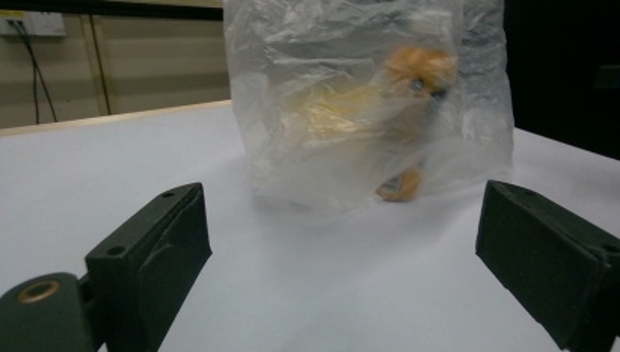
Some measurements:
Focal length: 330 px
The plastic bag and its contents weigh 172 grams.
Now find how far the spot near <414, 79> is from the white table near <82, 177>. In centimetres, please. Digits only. 30.4
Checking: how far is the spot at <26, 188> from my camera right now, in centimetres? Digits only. 27.4
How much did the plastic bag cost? Can't tell from the photo
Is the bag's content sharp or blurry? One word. Blurry
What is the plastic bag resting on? A white tabletop
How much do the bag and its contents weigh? 172 grams
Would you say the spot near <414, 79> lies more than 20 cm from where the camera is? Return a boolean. True
